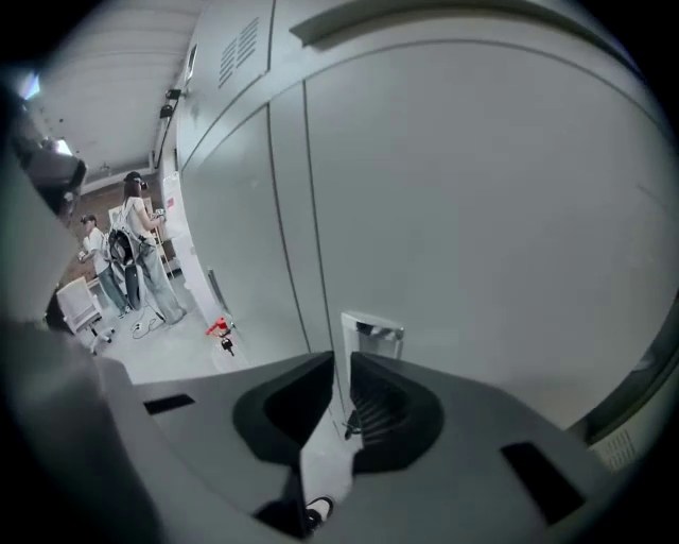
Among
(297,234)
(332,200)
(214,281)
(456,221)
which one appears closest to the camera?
(456,221)

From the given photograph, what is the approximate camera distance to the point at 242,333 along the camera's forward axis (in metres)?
0.26

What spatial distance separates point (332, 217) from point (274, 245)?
57mm

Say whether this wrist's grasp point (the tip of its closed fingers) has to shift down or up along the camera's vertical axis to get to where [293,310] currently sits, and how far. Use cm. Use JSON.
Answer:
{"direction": "up", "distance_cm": 2.0}

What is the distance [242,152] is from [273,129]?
0.04 metres

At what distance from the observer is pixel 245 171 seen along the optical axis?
0.10 m

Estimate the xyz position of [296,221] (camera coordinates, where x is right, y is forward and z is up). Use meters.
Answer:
(-0.028, 0.095, 0.032)

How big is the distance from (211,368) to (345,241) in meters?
1.38

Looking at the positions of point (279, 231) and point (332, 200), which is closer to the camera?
point (332, 200)

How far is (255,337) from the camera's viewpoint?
0.756 feet

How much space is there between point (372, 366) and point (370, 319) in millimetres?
28

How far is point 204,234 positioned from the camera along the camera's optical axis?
0.616 feet

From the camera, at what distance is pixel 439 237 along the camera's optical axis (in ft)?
0.20

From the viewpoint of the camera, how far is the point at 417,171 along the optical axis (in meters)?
0.05

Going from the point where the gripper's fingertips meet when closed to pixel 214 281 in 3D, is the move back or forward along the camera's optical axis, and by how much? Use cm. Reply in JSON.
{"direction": "forward", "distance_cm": 12.4}

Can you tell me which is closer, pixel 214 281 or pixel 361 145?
pixel 361 145

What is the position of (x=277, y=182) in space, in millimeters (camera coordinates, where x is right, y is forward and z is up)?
(-40, 90, 58)

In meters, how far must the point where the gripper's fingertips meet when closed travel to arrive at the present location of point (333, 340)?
0.02

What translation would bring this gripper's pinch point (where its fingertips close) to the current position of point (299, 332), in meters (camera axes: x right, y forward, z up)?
(-0.033, 0.041, -0.004)

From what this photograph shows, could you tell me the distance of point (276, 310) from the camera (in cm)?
15.3

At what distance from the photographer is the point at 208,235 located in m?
0.18

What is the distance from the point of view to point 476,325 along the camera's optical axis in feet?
0.21

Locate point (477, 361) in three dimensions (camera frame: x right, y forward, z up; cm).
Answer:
(8.0, 6.9, -5.2)

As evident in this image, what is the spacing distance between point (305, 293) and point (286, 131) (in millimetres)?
108

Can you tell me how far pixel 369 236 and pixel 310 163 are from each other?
0.05 meters

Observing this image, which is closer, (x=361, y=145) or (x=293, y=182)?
(x=361, y=145)

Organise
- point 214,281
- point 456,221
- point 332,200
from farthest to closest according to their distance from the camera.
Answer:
point 214,281
point 332,200
point 456,221
